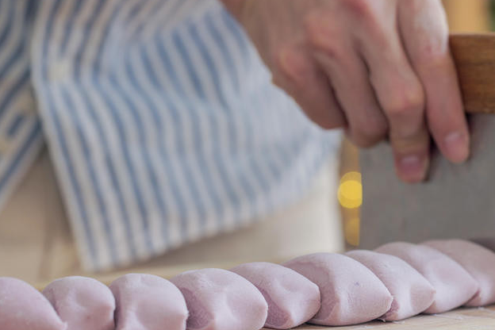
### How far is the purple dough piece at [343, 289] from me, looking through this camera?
20 inches

